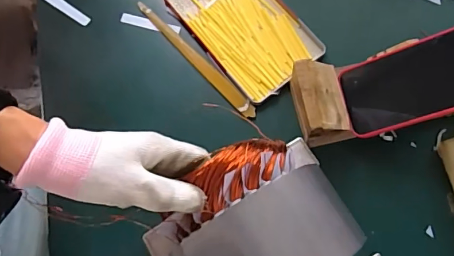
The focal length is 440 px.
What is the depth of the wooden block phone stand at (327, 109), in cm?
49.4
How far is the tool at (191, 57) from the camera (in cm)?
55.3
